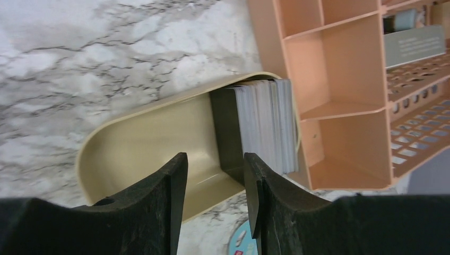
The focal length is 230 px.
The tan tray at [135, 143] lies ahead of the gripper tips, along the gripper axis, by 41 millimeters.
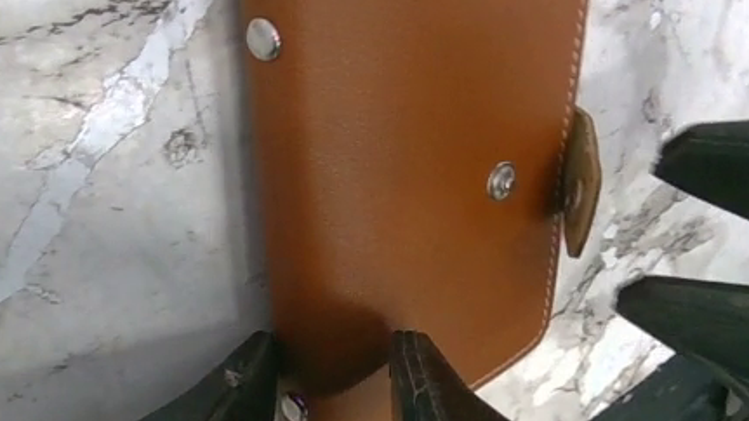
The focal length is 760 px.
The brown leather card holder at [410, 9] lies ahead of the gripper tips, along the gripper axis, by 32 millimeters.
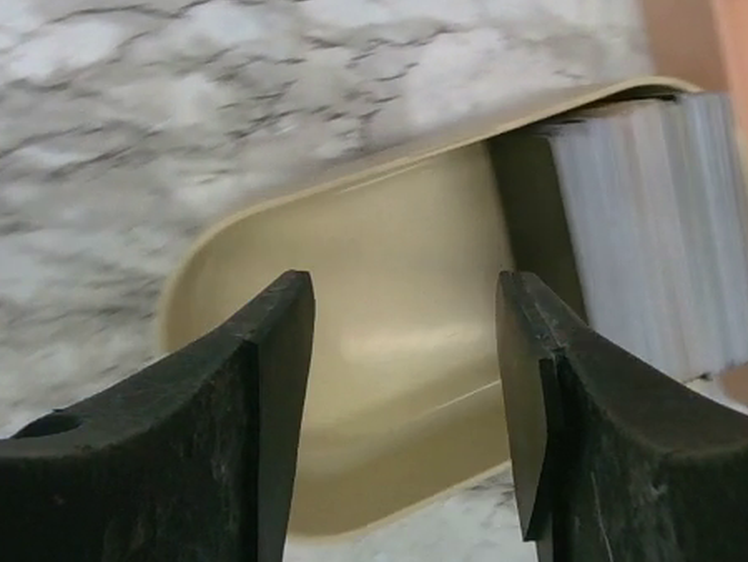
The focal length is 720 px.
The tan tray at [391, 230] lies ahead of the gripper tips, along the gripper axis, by 66 millimeters.
